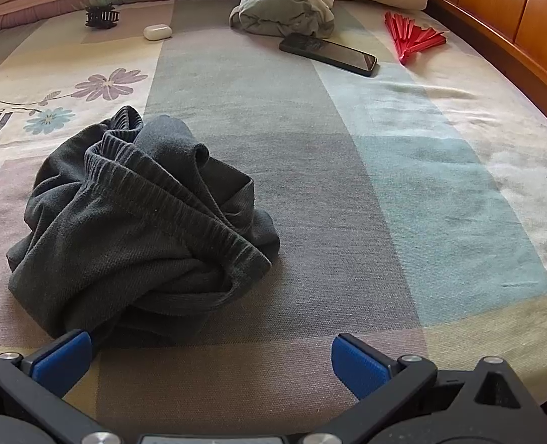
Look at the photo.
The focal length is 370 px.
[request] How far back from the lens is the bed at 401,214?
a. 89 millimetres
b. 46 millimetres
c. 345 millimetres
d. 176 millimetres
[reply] c
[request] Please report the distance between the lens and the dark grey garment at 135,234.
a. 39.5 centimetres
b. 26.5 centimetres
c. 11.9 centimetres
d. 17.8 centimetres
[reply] d
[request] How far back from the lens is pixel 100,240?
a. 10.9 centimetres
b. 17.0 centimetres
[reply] b
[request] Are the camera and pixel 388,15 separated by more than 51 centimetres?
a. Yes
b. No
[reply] a
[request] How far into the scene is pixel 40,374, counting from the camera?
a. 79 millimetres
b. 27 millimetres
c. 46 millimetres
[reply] a
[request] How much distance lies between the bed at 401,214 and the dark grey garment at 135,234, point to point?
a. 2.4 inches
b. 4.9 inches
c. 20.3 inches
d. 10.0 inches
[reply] d
